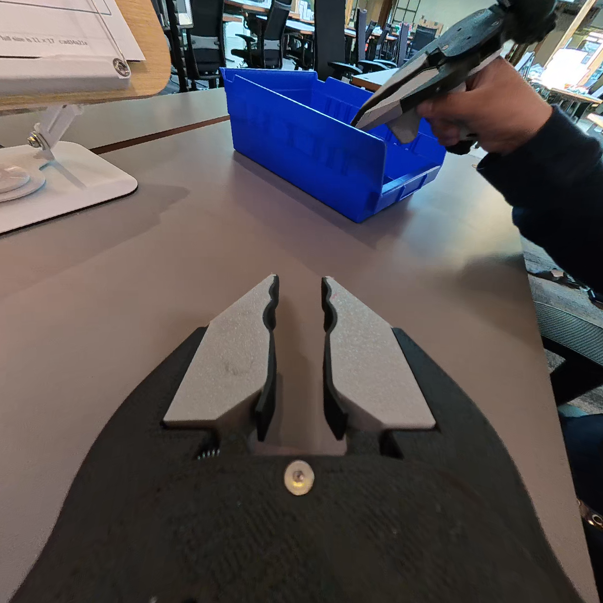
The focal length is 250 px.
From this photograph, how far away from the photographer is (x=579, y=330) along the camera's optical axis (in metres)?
0.37

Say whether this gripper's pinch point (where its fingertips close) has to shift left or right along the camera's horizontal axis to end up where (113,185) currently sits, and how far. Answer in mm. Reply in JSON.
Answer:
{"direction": "left", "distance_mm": 222}

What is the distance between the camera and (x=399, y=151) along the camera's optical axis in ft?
1.43

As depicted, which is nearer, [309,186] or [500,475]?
[500,475]

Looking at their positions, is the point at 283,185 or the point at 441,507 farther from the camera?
the point at 283,185

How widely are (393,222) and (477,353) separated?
0.21 m

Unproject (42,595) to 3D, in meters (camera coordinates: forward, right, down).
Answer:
(0.040, -0.041, 0.046)

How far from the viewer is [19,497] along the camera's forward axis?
12.3 centimetres

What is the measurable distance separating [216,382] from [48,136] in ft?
1.30

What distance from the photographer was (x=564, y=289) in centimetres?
172.0

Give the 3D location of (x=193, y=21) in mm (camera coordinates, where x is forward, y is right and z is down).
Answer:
(2098, -892, -2319)

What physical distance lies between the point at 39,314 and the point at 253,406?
21.4cm

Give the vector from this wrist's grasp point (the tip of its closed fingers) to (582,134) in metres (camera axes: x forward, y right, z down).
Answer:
(0.110, 0.292, -0.158)

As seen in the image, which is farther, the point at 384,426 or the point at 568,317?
the point at 568,317

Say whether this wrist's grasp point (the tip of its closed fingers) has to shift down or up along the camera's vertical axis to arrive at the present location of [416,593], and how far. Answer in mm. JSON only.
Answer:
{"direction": "down", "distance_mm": 58}

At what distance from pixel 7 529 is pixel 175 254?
0.20m

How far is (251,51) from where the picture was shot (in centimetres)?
286.8

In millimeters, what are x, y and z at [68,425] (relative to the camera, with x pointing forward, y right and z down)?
(144, -133, 71)

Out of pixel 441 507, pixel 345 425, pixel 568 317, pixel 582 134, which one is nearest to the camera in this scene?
pixel 441 507

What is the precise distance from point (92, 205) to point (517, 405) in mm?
447

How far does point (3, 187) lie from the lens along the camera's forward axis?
0.25m

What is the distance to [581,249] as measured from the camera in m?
0.30

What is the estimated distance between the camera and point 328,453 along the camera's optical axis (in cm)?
15.8

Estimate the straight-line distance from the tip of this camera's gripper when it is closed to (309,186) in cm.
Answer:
25.7

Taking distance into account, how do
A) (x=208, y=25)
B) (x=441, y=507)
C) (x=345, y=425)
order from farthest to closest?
(x=208, y=25), (x=345, y=425), (x=441, y=507)

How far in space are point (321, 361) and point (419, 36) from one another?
22.743 feet

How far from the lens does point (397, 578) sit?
0.127ft
